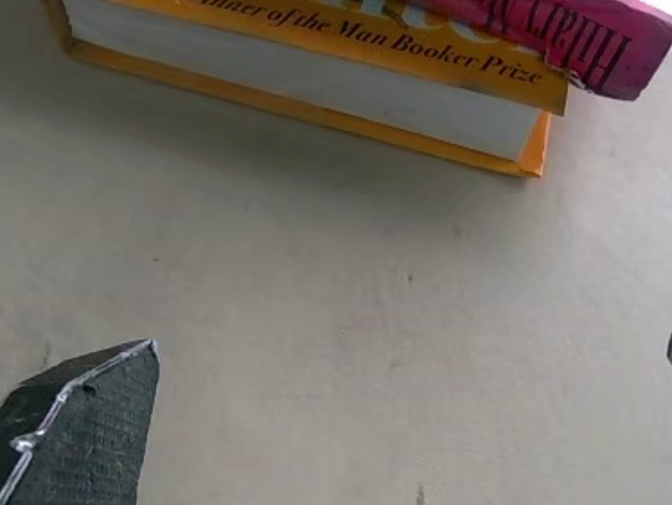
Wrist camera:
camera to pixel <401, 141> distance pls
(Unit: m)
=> 0.212 m, roughly.
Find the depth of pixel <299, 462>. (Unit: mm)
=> Depth: 158 mm.
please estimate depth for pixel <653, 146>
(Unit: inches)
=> 8.9 in.
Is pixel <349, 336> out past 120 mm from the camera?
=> yep
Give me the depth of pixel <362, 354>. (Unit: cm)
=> The camera is 17.5 cm from pixel <362, 354>.
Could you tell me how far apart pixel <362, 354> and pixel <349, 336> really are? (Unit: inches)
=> Straight line: 0.2 in.
